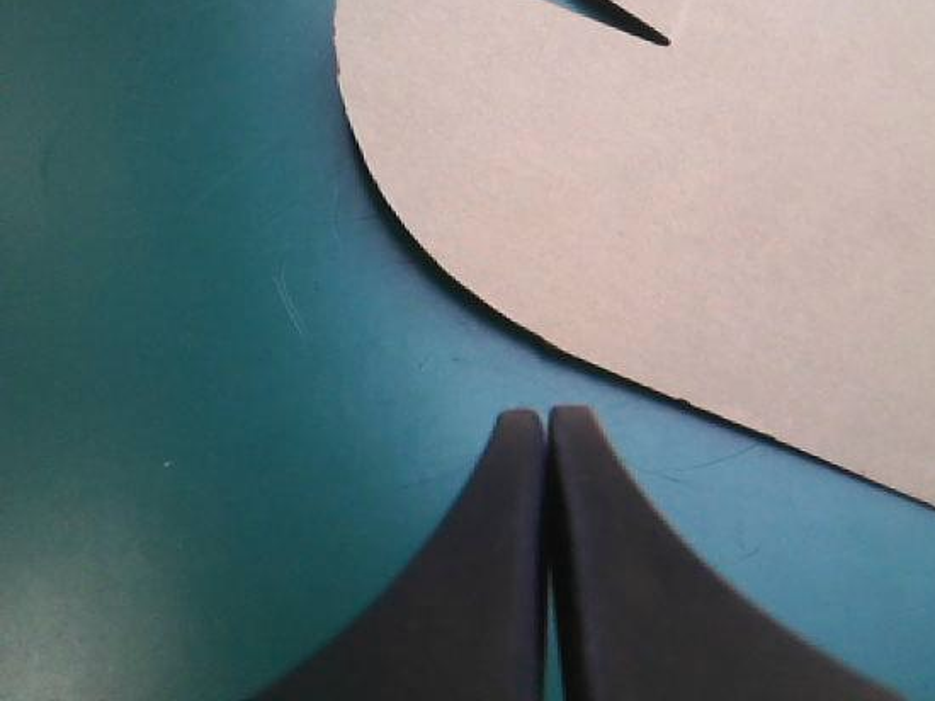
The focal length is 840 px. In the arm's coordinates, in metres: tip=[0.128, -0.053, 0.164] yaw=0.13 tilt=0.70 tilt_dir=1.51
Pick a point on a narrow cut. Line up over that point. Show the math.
Narrow cut: at (595, 12)
Spot straight below the gripper: (488, 499)
Error right in the picture ≈ 0.035 m
Error up in the picture ≈ 0.141 m
Picture right, in the arm's axes = (cos(yaw), sin(yaw)) = (cos(0.13), sin(0.13)) = (0.992, 0.130)
Picture up, in the arm's axes = (-sin(yaw), cos(yaw)) = (-0.130, 0.992)
Move = error right × picture right + error up × picture up = 0.035 × (0.992, 0.130) + 0.141 × (-0.130, 0.992) = (0.016, 0.144) m
New position = tip + move = (0.128, -0.053) + (0.016, 0.144) = (0.144, 0.091) m
Length of the move = √(0.016² + 0.144²) = 0.145 m
Lined up before the move (within 0.02 m)? 0.145 ≥ 0.02, so no
